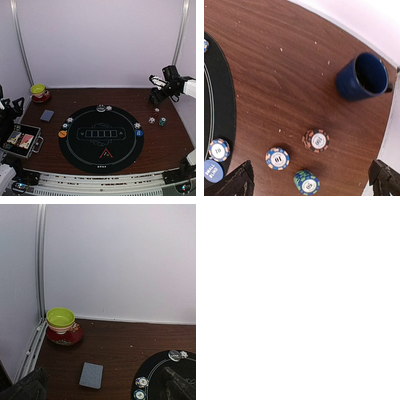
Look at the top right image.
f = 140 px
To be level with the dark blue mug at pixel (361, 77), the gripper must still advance 9.6 in.
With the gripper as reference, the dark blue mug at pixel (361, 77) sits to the right.
